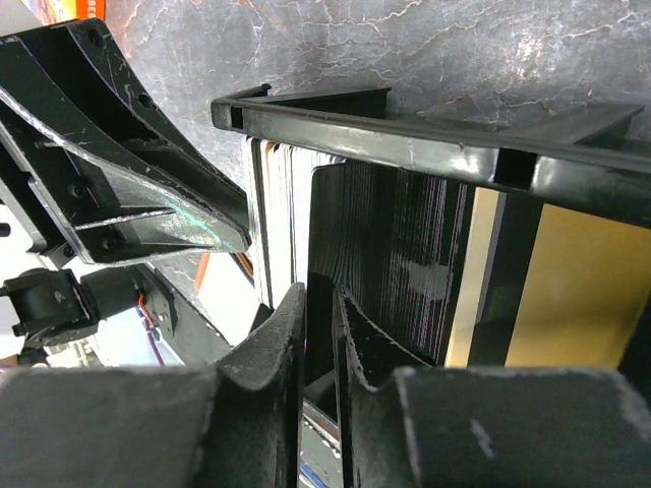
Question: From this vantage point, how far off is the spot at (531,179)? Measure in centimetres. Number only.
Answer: 7.2

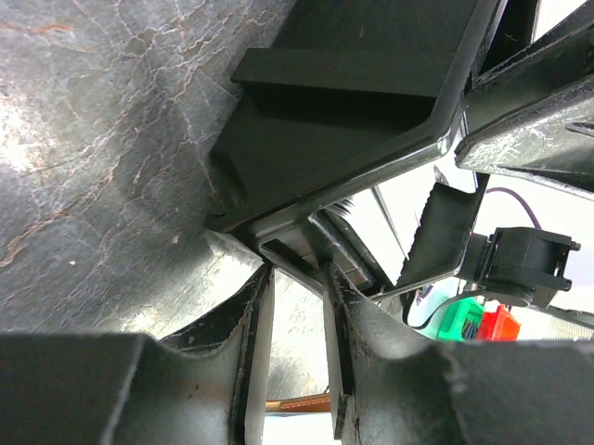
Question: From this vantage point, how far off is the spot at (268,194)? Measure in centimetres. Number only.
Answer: 11.2

